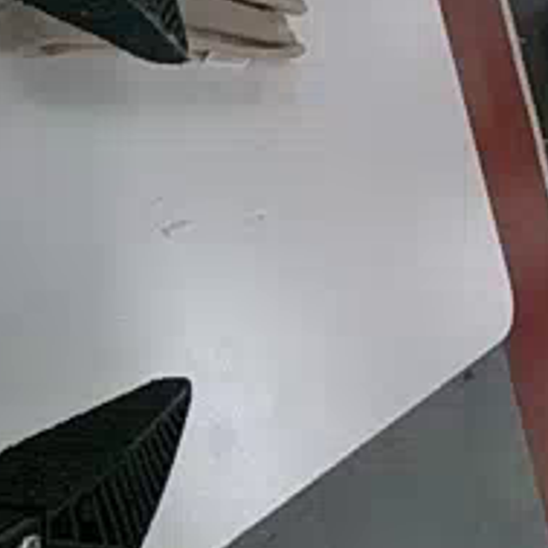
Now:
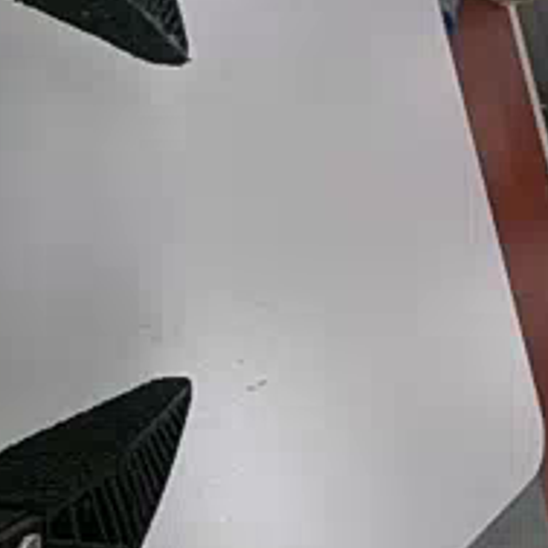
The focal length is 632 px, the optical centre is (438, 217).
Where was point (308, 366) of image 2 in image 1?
[301, 211]
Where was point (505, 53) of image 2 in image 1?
out of view
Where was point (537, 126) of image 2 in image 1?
[515, 60]
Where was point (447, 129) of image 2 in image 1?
[424, 21]
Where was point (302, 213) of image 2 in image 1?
[291, 78]
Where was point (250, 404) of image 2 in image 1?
[251, 234]
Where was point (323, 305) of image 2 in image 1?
[312, 162]
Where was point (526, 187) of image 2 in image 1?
[504, 121]
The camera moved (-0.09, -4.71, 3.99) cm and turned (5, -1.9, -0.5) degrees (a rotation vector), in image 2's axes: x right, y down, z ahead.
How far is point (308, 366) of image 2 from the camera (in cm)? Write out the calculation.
Same point in image 1: (301, 211)
Lens distortion: small
With the camera's turn undone = (301, 211) rotated by (-5, 1.9, 0.5) degrees = (322, 265)
Shift in y = 265 - 366 = -101 px
Pixels from centre = 265 - 217 = 48 px
Depth = (focal length * move down - pixels from centre * move ahead) / shift = (632 * (-4.71) - 48 * 3.99) / (-101) = (-2976.72 - 191.52) / (-101) = -3168.24 / (-101) = 31.4 cm
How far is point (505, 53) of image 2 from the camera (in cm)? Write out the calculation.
Same point in image 1: out of view, so can't triangulate
Depth by eye: about 303.5 cm
